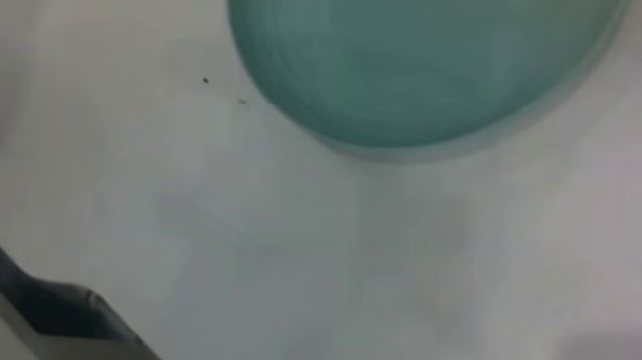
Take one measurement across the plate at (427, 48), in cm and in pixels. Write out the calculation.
Real size ≈ 17.2 cm
Opposite edges: (240, 55), (599, 55)
Apparent size = 599 - 240 = 359 px
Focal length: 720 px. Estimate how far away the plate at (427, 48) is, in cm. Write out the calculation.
Distance from the camera = focal length * real size / apparent size = 720 * 17.2 / 359 = 34.5 cm
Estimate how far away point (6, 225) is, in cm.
46.3
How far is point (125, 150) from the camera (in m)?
0.437
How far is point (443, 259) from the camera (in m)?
0.349
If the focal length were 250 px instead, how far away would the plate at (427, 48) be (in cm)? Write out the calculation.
Distance from the camera = focal length * real size / apparent size = 250 * 17.2 / 359 = 12.0 cm
